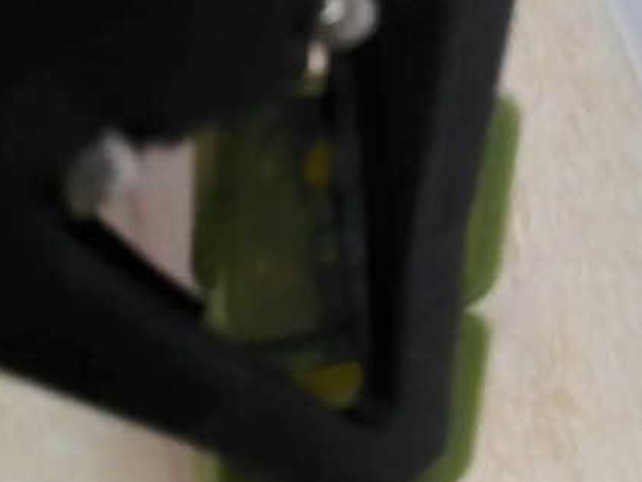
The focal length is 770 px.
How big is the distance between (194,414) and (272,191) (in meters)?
0.026

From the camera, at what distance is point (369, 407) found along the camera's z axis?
0.089m

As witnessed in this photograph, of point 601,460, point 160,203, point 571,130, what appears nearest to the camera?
point 160,203

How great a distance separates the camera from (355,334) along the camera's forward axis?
9.0 cm

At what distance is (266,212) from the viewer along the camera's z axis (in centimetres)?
8.3

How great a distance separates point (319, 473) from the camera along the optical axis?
8.4 cm

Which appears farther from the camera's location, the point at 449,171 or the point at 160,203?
the point at 160,203

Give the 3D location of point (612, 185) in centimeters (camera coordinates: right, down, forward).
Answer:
(17.4, -3.3, 44.2)

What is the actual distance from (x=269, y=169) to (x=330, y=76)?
0.039ft

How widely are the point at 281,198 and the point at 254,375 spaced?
0.067 feet

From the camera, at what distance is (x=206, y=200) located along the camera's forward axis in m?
0.081

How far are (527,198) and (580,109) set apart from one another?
0.103m

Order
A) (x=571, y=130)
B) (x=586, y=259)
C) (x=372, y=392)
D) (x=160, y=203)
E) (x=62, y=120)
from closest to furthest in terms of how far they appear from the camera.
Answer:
(x=62, y=120) → (x=372, y=392) → (x=160, y=203) → (x=586, y=259) → (x=571, y=130)

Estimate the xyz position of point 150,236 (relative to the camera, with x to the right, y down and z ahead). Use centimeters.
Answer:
(-5.5, -0.1, 24.3)

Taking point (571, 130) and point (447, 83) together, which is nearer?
point (447, 83)

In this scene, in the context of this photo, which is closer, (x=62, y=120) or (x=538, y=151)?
(x=62, y=120)

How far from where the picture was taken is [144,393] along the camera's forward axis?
0.208ft

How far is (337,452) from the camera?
0.084m

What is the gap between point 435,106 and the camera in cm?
6.7

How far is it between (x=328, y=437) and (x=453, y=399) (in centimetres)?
2.0

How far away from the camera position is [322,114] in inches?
3.17

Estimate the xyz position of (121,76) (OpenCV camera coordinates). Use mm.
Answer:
(-12, -10, 46)
